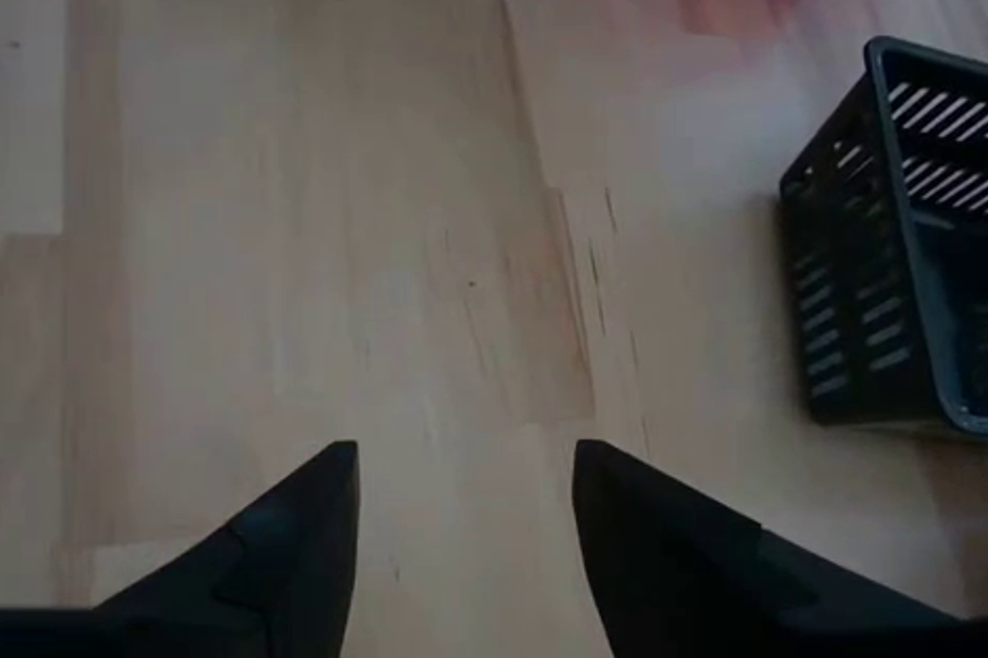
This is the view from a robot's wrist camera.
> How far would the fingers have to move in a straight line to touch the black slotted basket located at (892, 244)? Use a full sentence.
The black slotted basket is located 14.2cm from the end effector's fingertips.
